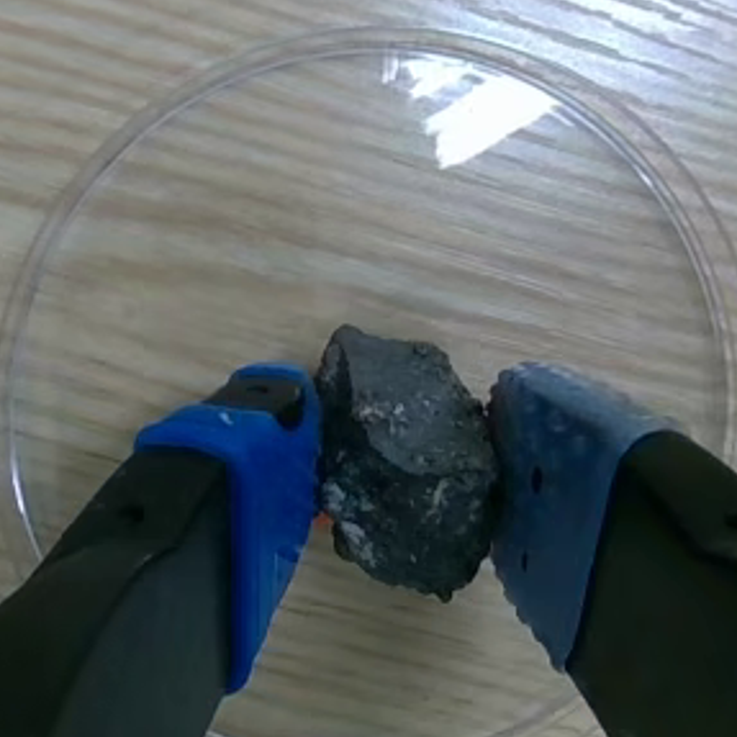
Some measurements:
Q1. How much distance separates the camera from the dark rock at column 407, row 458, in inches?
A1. It's 5.2 inches away.

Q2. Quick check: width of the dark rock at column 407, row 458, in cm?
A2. About 2.3 centimetres across.

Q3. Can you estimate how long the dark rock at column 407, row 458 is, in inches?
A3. around 1.3 inches

